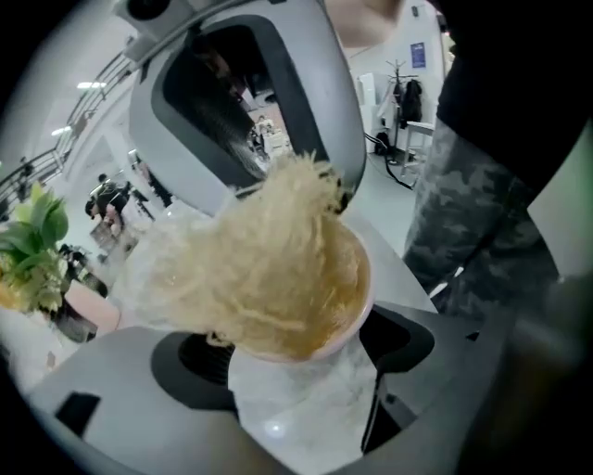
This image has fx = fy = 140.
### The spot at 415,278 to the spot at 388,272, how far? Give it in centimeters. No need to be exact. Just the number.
3

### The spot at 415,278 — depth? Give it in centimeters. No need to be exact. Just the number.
12

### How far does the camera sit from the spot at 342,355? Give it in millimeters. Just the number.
95

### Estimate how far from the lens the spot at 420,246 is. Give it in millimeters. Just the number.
251

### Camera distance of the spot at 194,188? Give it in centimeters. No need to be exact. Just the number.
4

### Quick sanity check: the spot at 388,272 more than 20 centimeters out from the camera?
no

